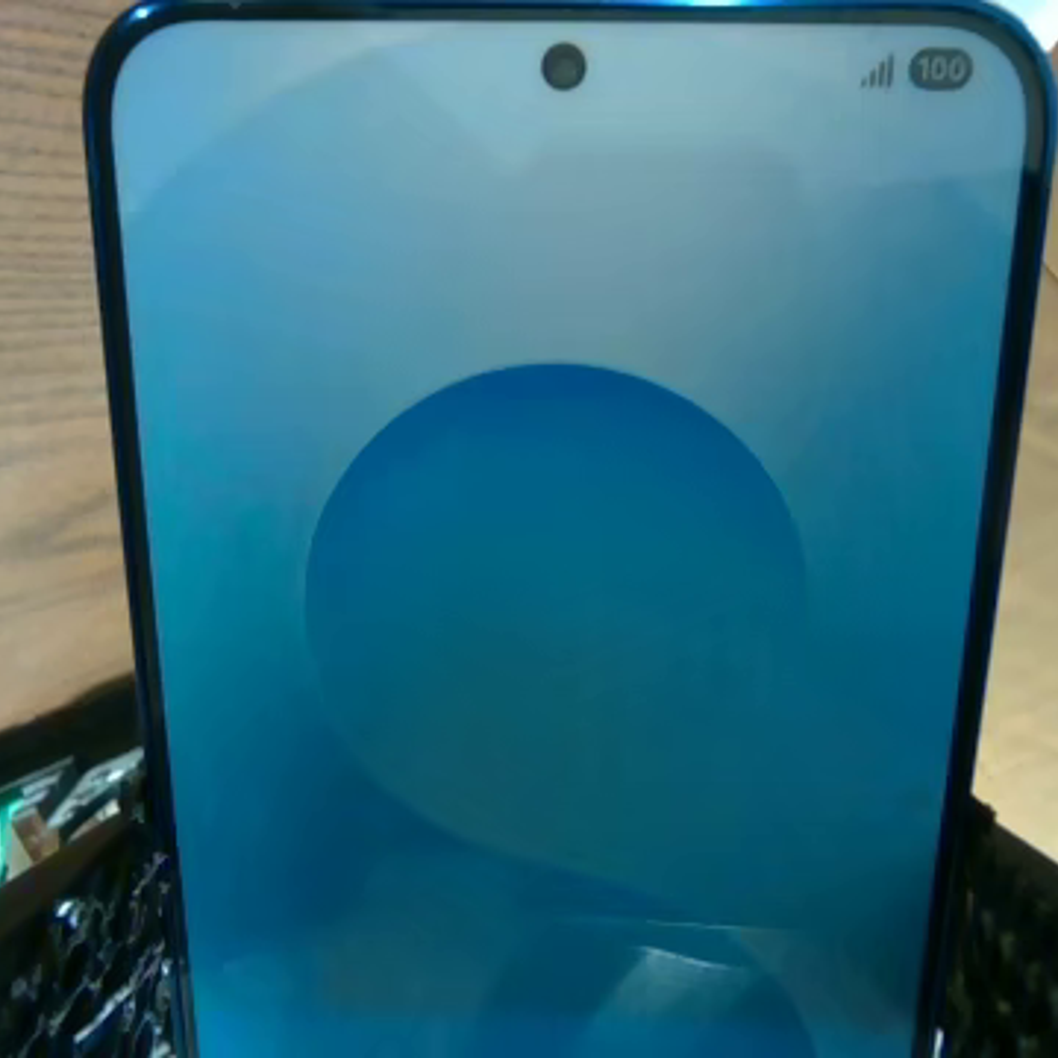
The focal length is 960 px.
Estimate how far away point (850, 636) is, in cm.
8.1
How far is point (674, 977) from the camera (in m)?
0.09
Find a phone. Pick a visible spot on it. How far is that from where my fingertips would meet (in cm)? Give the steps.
Where the fingertips would meet: pixel (548, 866), depth ~ 9.5 cm
Phone: pixel (568, 268), depth ~ 7.5 cm
Forward = object depth - fingertip depth = 7.5 - 9.5 = -2.0 cm
Right of the fingertips ~ 0.2 cm
Down from the fingertips ~ -5.4 cm
Straight-line distance = sqrt(forward**2 + right**2 + down**2) = sqrt((-2.0)**2 + 0.2**2 + (-5.4)**2) = 5.8 cm
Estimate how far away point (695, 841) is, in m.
0.09
